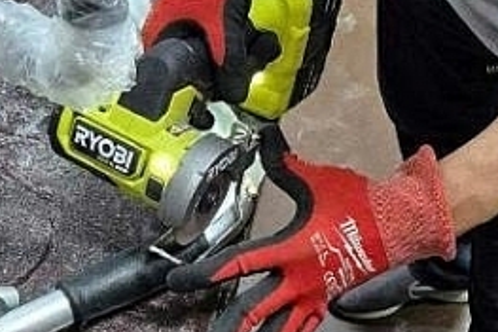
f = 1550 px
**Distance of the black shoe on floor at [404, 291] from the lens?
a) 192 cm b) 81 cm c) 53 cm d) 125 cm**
a

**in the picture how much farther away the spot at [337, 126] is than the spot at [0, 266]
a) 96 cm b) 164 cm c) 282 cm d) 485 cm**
a

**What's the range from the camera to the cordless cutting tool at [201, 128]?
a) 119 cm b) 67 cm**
a

